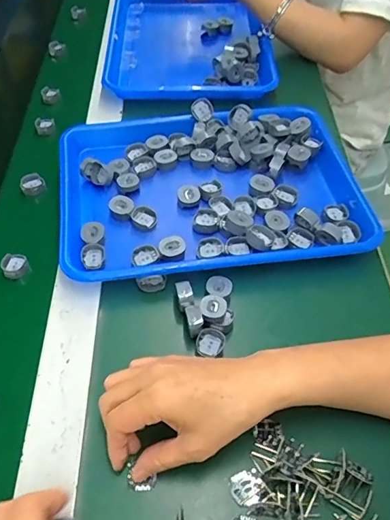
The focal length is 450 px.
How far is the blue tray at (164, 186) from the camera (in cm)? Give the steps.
Edges: (59, 247), (375, 214)
Real span: about 36.9 cm
Span in the image = sqrt((375 - 59)^2 + (247 - 214)^2) = 318 px
Distance from the camera = focal length * real span / span in the image = 450 * 36.9 / 318 = 52.2 cm
